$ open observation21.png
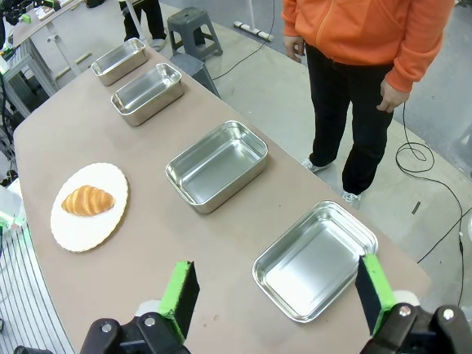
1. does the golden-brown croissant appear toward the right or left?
Left
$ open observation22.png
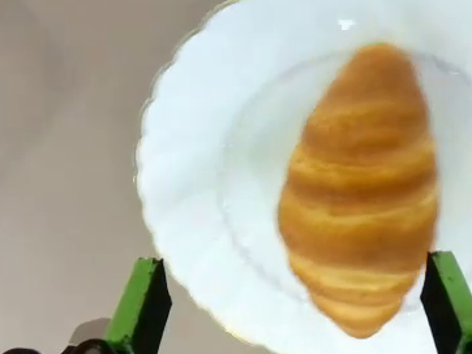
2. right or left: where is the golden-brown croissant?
Right
